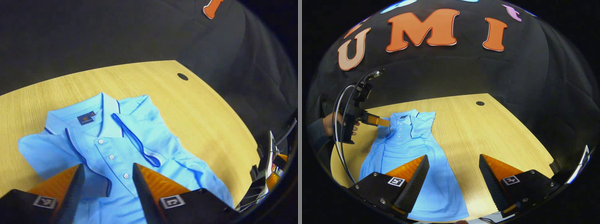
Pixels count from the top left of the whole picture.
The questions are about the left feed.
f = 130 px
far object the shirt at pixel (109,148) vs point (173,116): point (173,116)
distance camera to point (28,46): 5.6 inches
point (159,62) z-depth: 22.6 inches
